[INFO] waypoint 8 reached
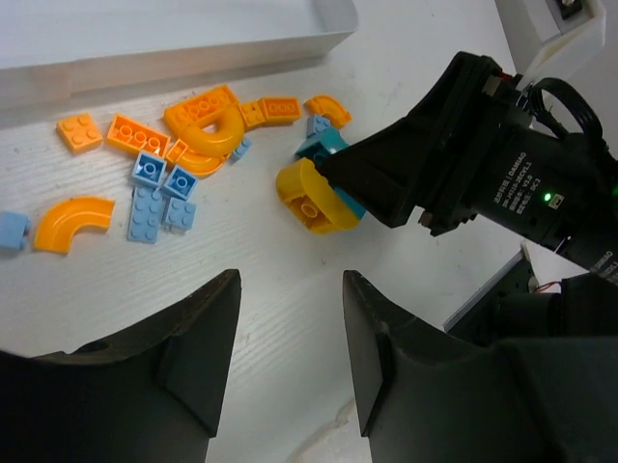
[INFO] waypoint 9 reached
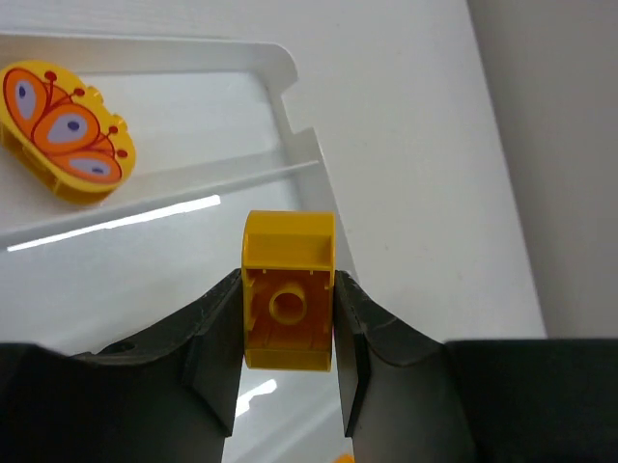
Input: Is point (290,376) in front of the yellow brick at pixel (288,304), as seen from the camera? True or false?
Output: False
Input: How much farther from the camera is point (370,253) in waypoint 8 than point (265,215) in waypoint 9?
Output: 7.4 inches
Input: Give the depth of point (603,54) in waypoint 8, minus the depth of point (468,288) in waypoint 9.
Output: 3.1 inches
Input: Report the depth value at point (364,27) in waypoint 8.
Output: 14.2 inches
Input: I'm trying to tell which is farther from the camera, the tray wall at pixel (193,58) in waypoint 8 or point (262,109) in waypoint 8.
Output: Point (262,109) in waypoint 8
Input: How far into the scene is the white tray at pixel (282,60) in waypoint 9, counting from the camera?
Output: 9.8 inches
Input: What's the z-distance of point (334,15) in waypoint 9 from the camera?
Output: 13.1 inches
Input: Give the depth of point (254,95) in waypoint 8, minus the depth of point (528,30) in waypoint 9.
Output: -8.3 inches
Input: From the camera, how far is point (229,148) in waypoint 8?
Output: 9.7 inches
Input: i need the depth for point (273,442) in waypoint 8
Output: 9.9 inches
